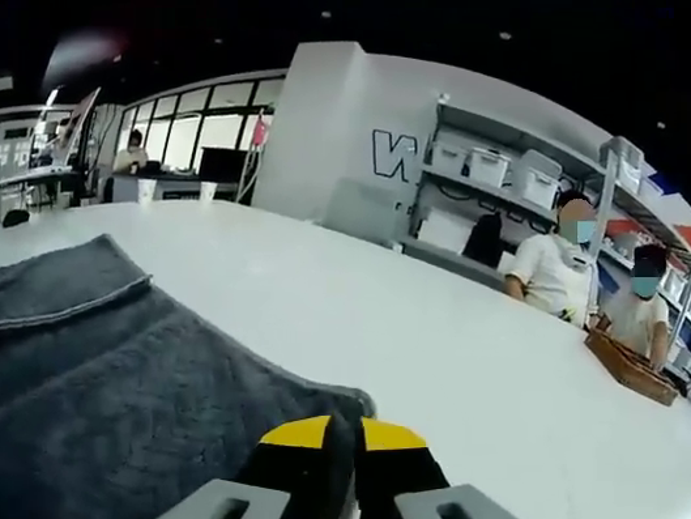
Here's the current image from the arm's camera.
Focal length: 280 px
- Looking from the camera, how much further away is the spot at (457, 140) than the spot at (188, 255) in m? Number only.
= 1.81
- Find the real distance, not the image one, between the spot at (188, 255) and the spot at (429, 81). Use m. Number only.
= 2.81
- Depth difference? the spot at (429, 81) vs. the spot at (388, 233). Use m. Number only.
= 0.30
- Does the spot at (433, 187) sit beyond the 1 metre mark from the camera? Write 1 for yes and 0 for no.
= 1
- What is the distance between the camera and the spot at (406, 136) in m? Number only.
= 2.44
